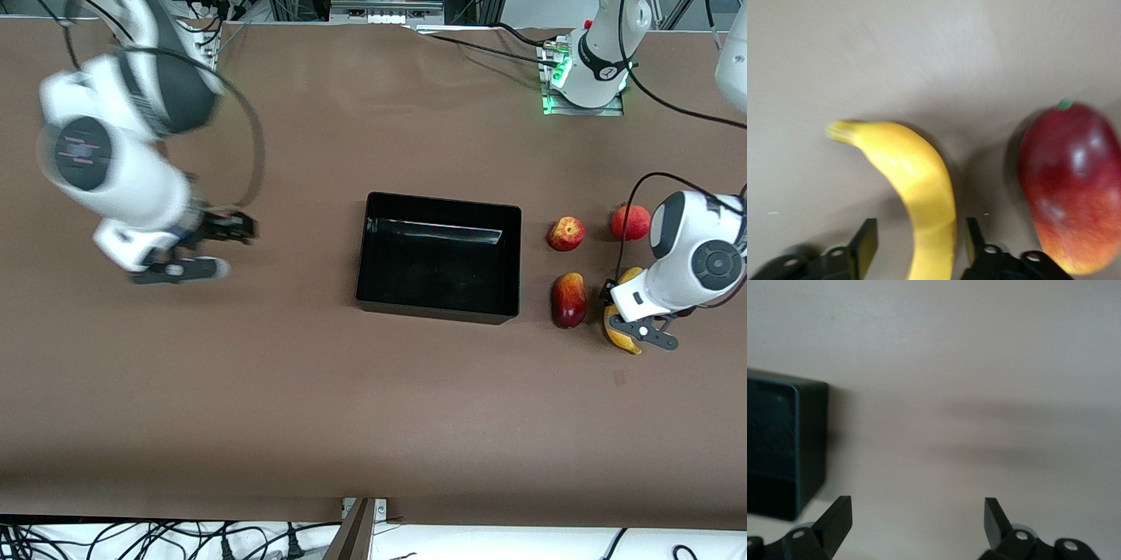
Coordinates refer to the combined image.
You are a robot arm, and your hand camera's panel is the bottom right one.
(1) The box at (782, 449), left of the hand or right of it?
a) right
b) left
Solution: b
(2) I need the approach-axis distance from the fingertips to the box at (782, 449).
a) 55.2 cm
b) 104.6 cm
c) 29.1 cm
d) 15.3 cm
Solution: c
